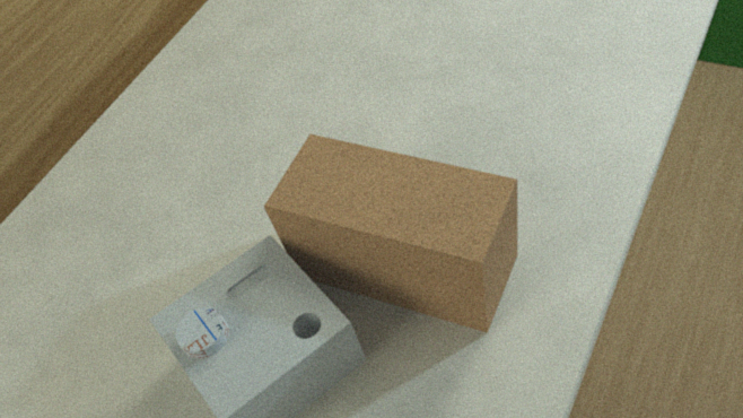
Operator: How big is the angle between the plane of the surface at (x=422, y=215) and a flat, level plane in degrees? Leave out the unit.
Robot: 0
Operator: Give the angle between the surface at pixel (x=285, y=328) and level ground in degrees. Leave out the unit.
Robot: 0
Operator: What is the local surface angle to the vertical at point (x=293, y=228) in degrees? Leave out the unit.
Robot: 0
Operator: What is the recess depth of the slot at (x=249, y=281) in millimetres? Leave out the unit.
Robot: 4
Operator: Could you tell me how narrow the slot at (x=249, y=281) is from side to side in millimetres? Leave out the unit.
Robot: 13
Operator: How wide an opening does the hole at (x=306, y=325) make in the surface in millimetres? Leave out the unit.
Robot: 22
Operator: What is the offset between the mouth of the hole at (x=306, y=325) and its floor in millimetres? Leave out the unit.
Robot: 24
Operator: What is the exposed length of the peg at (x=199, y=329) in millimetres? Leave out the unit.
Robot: 12
